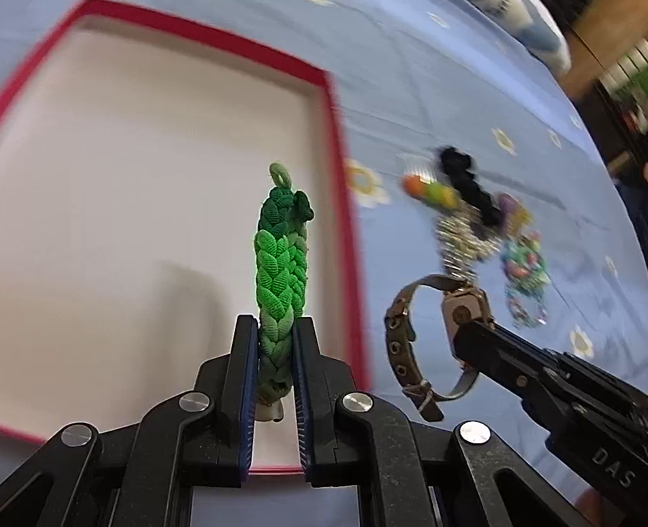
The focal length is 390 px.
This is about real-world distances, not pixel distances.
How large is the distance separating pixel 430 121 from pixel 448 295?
0.28 meters

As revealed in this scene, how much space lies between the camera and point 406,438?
0.237 ft

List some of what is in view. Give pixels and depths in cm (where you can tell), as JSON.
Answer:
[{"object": "green braided bracelet", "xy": [282, 269]}, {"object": "red-rimmed white tray", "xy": [335, 169], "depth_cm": 25.1}, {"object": "watch", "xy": [463, 310], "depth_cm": 17.6}]

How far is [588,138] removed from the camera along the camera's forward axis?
0.90 m

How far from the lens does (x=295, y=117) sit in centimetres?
28.3

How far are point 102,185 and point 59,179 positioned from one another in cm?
2.5

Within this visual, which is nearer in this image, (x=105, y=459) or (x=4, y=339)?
(x=105, y=459)

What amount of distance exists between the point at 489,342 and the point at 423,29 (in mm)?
572

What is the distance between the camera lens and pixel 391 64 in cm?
41.2

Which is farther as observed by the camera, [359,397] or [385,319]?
[385,319]

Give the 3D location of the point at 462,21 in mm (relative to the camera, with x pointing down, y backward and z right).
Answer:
(-538, -719, 339)

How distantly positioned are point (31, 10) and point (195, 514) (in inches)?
14.15

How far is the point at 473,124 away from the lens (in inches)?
18.16

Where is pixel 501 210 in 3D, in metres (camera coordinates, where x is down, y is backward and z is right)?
(-0.045, -0.329, 0.166)

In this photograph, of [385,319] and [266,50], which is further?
[266,50]

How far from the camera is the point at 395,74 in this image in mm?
405

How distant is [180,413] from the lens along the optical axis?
0.07m

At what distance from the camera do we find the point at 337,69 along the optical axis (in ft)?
1.14
